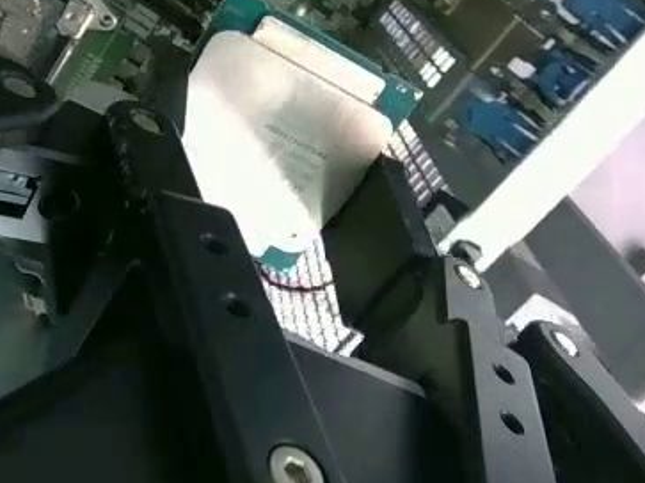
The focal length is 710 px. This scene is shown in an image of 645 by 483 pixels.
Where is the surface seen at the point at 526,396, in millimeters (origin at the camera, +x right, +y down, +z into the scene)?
(26, 20, 99)

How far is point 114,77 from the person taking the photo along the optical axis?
0.312m

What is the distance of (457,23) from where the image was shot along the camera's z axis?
0.238m

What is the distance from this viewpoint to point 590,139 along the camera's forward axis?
185mm

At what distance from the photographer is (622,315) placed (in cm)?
30.2

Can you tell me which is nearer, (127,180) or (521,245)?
(127,180)

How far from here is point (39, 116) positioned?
0.096 m

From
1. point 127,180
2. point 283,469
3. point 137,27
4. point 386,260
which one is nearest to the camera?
point 283,469

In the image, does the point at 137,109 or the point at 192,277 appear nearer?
the point at 192,277

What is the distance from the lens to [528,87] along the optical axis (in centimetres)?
22.0

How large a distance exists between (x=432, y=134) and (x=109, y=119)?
6.71 inches

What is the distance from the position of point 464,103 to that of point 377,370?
0.143 m

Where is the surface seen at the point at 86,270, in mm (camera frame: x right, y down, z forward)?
(-35, 4, 101)

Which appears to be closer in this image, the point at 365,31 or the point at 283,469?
the point at 283,469

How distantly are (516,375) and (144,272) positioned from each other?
5.2 cm

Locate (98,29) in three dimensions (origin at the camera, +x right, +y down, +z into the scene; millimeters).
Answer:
(-100, -95, 299)

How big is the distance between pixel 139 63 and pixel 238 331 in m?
0.261

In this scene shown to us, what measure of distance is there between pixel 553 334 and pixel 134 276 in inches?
2.67

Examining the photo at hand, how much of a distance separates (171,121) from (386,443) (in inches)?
2.42

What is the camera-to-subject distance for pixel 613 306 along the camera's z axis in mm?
308

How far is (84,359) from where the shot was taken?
0.073 meters

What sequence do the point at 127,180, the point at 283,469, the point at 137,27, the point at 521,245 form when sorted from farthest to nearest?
the point at 521,245 > the point at 137,27 > the point at 127,180 > the point at 283,469

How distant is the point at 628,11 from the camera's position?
0.196 meters
